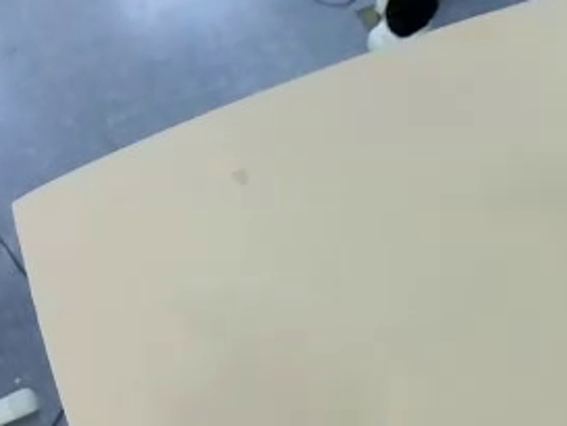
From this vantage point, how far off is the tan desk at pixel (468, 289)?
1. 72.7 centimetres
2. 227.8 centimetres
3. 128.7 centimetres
1. 72.7 centimetres
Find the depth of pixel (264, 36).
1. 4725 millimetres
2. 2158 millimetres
2. 2158 millimetres
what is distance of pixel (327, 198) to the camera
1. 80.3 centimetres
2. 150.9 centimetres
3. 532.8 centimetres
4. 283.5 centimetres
1. 80.3 centimetres
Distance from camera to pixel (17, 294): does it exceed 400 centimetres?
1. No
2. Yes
1. No
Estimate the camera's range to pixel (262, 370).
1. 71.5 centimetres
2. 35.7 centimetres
1. 71.5 centimetres
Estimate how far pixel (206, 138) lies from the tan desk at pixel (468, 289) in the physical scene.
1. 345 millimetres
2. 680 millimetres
1. 345 millimetres
